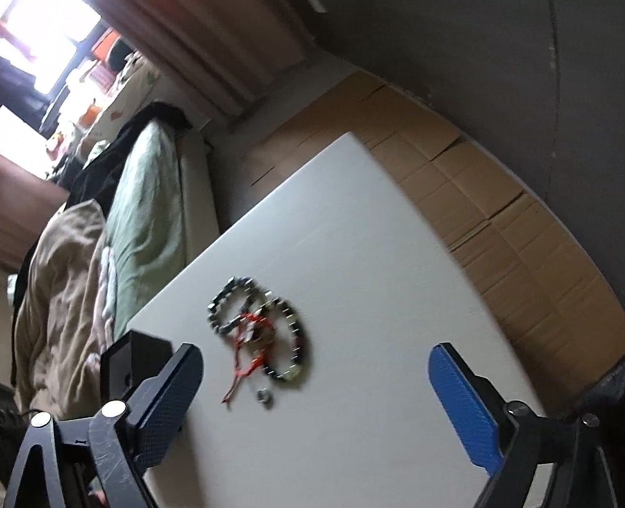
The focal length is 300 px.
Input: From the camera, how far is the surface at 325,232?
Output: 259 millimetres
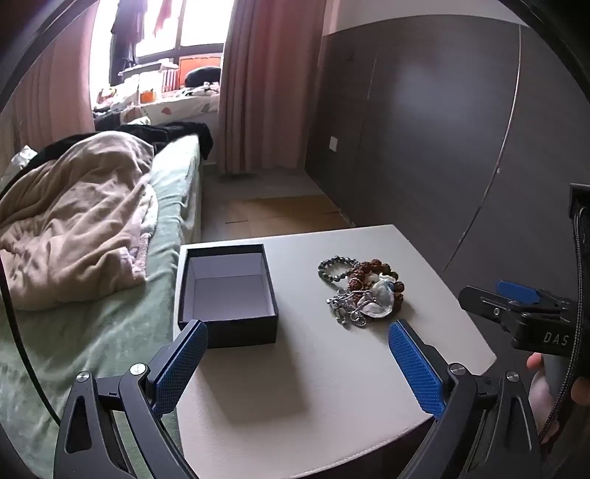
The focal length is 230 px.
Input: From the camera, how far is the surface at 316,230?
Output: 1194 millimetres
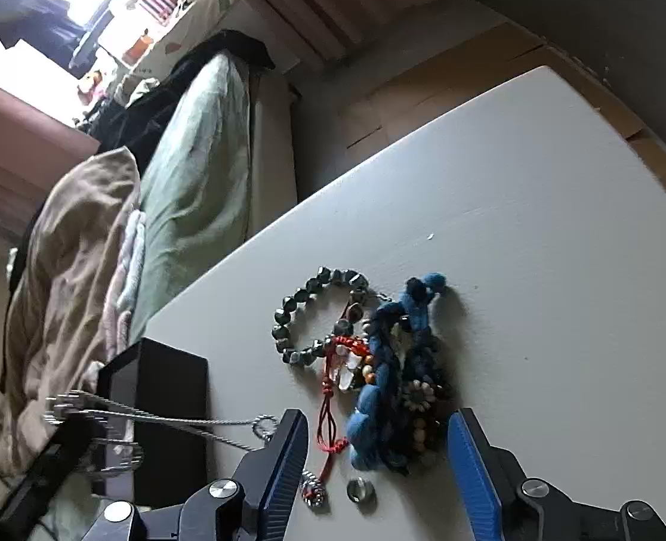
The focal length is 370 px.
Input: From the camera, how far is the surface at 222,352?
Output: 259 millimetres
